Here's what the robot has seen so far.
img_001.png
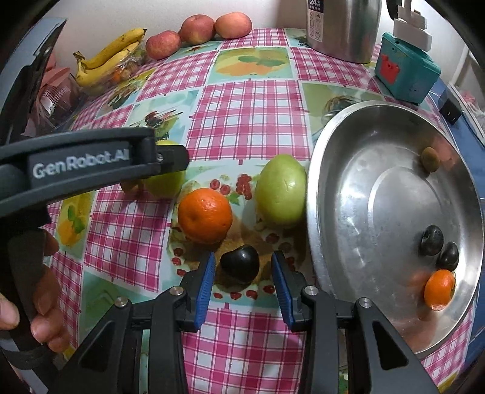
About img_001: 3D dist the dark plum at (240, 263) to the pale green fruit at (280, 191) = 5.3 centimeters
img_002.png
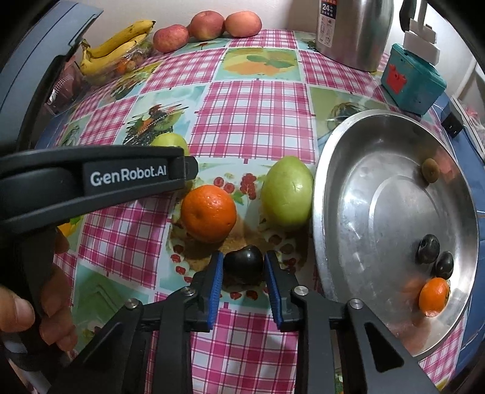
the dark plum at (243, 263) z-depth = 11.6 centimeters
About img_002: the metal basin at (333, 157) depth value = 11.9 centimeters
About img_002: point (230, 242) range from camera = 14.0 centimeters
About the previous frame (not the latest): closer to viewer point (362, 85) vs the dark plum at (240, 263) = the dark plum at (240, 263)
